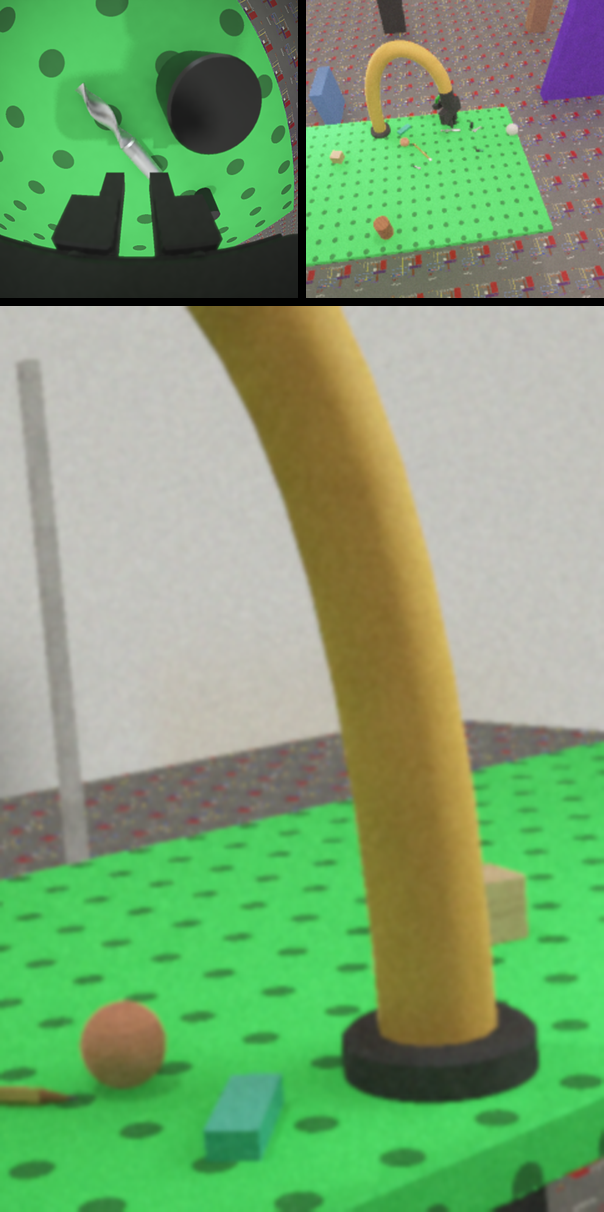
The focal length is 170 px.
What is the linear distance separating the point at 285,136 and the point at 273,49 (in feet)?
3.190

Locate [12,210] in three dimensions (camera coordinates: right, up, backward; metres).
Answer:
(-0.175, -0.080, -0.165)

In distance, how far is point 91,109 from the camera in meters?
0.098

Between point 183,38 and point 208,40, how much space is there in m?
0.016

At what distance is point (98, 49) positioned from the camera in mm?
89

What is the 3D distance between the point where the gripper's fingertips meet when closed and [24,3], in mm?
137

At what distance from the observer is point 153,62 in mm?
96

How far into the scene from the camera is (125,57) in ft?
0.307

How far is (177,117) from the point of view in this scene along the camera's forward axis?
0.238 feet

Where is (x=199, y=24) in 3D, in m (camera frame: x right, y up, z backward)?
(0.032, 0.075, -0.085)

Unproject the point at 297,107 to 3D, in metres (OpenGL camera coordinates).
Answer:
(1.066, 0.288, -0.899)

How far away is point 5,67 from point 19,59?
0.015 metres

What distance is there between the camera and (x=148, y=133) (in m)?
0.123

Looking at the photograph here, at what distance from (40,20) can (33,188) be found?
0.150 metres

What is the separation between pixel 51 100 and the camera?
0.102 metres

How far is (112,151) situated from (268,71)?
0.446 ft

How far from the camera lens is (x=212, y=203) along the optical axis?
0.141 m

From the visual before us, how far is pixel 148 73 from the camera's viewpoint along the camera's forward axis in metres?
0.100

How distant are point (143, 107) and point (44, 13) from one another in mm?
92
